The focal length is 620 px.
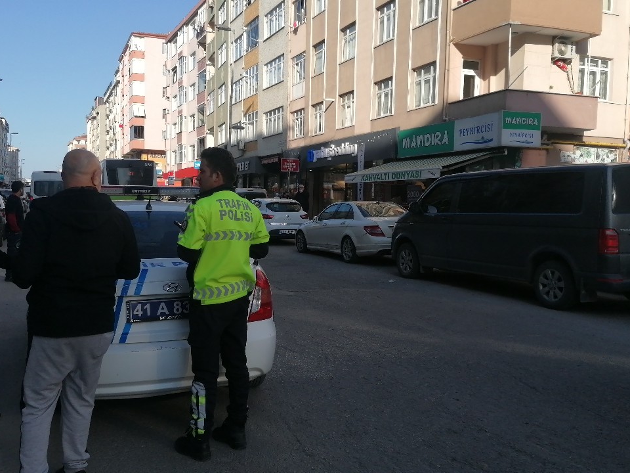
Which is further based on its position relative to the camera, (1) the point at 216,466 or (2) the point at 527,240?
(2) the point at 527,240

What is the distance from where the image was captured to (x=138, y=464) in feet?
11.9

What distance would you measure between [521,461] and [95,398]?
2.68 m

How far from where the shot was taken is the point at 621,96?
19935 millimetres

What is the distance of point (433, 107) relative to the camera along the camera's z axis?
20.7 meters

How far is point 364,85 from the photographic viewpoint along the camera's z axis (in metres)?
25.7

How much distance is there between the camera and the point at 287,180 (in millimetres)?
30833

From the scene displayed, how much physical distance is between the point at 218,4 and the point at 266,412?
4627 cm

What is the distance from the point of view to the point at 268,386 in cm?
513

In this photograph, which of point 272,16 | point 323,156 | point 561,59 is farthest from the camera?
point 272,16

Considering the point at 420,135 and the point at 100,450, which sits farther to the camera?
the point at 420,135

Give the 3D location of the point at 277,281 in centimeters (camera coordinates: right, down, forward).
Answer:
(-70, 83, 1141)

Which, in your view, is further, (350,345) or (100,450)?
(350,345)

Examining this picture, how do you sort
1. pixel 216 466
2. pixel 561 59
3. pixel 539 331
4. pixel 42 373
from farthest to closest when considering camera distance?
pixel 561 59, pixel 539 331, pixel 216 466, pixel 42 373

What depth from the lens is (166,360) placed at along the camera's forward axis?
3924mm

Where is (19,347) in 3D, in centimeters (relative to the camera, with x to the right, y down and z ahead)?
(-309, 116, 638)

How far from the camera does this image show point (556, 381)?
17.7 ft

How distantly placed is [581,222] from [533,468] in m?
5.61

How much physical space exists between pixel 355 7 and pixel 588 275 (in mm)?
20600

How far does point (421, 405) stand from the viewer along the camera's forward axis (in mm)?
4724

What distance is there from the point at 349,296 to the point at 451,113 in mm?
11684

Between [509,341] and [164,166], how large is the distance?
6754 centimetres

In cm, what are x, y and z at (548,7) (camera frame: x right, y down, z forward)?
(648, -636, 1741)
